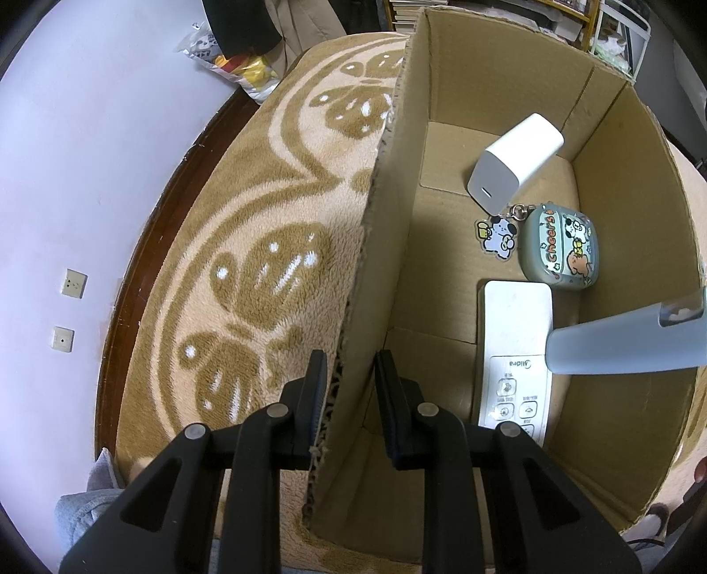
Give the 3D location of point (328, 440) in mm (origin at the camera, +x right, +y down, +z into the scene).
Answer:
(-6, 42, 68)

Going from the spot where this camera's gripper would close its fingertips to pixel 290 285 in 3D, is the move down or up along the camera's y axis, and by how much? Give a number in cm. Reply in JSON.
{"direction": "up", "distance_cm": 3.7}

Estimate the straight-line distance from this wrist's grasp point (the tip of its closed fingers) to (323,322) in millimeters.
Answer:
54

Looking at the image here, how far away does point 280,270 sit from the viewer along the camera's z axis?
201 mm

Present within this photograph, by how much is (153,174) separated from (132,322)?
22.33 inches

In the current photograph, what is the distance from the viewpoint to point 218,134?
0.88 meters

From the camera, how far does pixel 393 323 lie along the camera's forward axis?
0.16 m

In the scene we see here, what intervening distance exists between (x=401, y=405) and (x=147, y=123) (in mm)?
1035

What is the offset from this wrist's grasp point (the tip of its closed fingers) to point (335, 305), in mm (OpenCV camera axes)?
(-9, -24, 50)

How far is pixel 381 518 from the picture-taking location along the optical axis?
0.13 m

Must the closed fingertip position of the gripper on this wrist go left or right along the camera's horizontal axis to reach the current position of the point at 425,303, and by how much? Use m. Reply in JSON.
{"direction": "right", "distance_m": 0.046}

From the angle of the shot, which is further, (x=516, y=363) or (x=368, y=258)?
(x=516, y=363)

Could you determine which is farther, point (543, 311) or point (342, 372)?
point (543, 311)

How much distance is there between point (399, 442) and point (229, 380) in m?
0.17

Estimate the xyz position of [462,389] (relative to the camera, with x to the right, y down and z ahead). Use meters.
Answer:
(0.067, 0.059, 0.144)

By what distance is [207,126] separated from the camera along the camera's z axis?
81.8 cm

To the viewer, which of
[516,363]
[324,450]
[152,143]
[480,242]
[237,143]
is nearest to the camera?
[324,450]

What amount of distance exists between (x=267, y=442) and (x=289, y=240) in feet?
0.54

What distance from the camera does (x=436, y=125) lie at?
0.598 ft

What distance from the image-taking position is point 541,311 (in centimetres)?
13.2

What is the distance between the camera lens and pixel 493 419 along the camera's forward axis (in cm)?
12.6

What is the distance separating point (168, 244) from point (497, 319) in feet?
3.60

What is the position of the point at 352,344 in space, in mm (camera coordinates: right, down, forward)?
(1, 15, 73)

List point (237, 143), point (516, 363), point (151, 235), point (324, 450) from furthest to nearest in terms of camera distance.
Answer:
1. point (151, 235)
2. point (237, 143)
3. point (516, 363)
4. point (324, 450)

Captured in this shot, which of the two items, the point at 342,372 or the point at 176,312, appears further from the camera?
the point at 176,312

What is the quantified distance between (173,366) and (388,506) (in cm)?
21.5

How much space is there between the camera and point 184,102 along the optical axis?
665 mm
